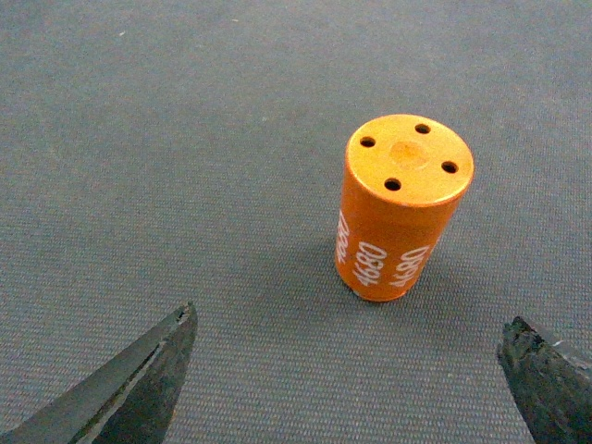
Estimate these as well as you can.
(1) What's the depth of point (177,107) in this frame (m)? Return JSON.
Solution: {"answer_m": 0.259}
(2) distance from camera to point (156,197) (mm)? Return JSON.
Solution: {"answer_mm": 212}
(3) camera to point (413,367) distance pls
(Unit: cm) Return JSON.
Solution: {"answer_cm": 15.7}
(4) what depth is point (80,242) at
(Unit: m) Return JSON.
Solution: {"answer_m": 0.194}
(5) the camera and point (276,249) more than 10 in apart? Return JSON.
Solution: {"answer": false}
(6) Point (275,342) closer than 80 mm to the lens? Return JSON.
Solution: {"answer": false}
